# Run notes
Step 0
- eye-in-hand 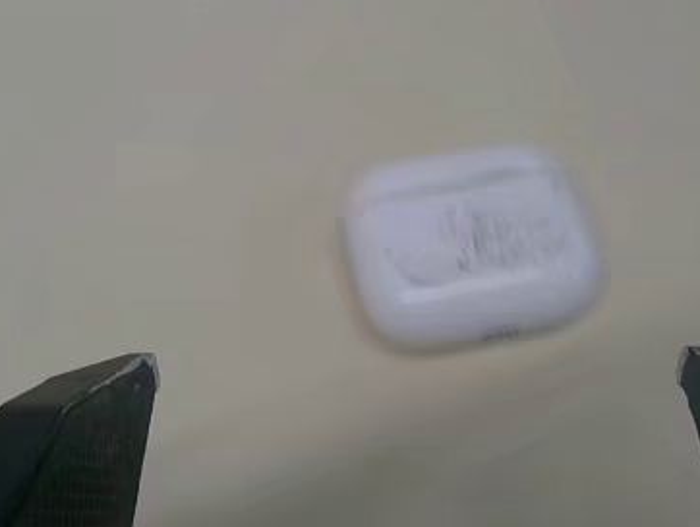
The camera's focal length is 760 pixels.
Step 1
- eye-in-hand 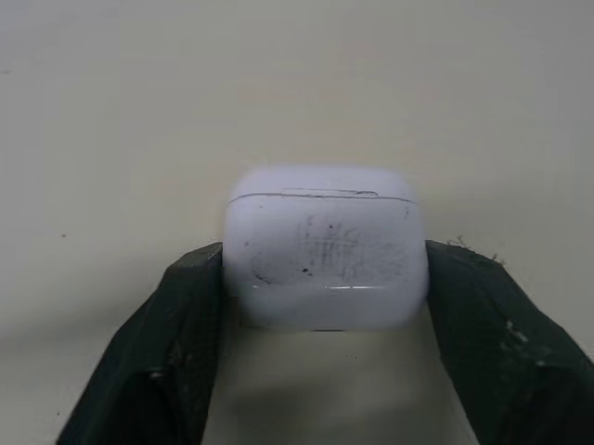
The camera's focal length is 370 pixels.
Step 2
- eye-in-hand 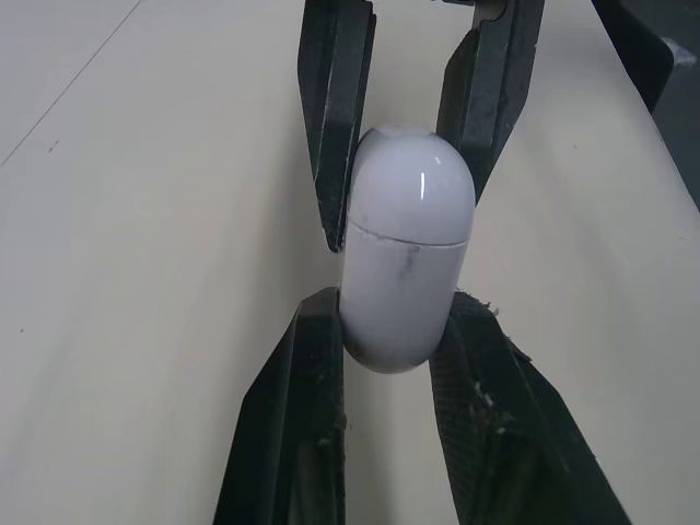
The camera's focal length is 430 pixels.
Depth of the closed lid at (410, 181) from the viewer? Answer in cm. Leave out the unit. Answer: 6.6
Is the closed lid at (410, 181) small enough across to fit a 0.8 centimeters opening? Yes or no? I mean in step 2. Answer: No.
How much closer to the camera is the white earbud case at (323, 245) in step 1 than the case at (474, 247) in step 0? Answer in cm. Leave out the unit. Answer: 7.8
